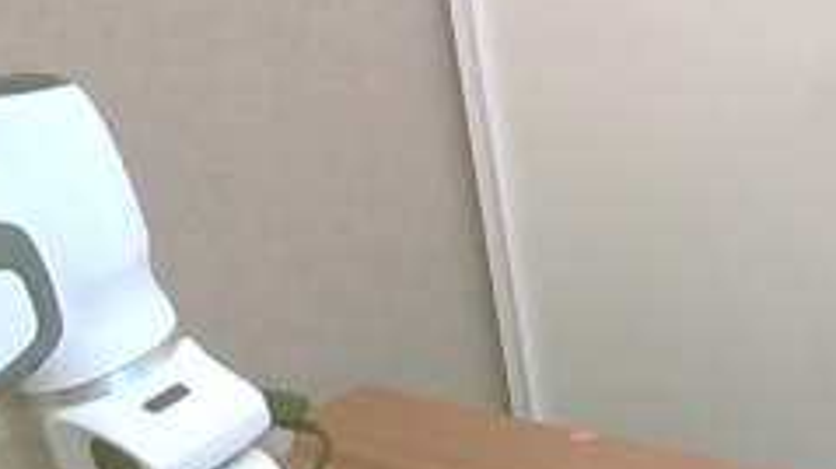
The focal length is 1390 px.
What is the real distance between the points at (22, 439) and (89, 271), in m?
0.090
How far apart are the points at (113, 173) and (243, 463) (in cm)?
14.0
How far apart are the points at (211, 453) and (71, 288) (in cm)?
9.2
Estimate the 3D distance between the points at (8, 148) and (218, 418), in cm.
14.3
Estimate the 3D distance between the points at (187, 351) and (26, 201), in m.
0.109
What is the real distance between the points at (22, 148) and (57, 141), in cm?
1.5
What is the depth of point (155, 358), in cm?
62.7
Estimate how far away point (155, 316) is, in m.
0.632
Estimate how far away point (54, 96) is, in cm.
59.2
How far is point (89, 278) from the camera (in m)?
0.600
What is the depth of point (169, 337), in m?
0.638
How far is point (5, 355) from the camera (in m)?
0.556
